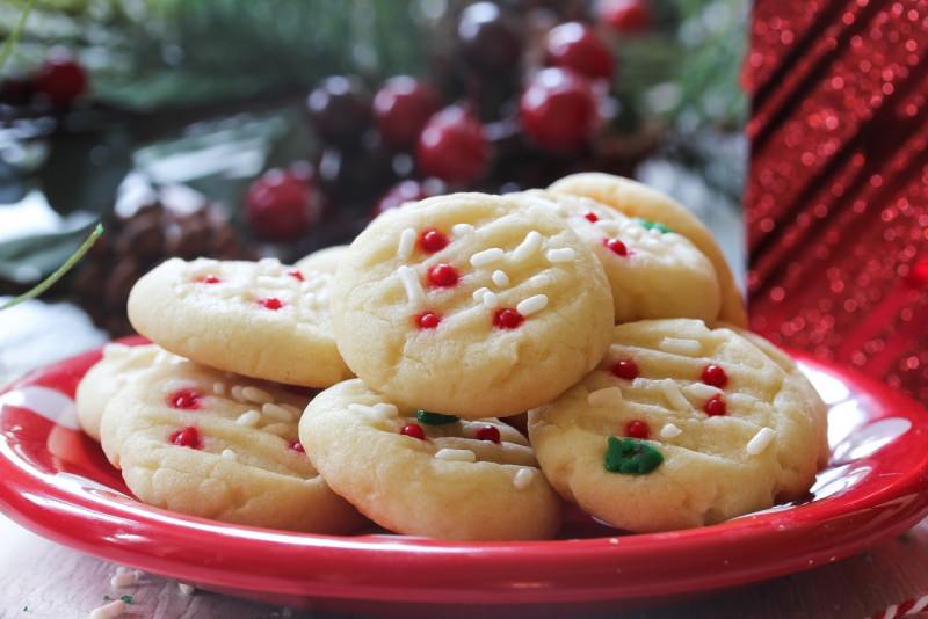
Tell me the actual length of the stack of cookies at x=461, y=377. about 12.0 cm
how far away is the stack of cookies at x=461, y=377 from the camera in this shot about 27.5 cm
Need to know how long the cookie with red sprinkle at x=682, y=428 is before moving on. about 4.7 cm
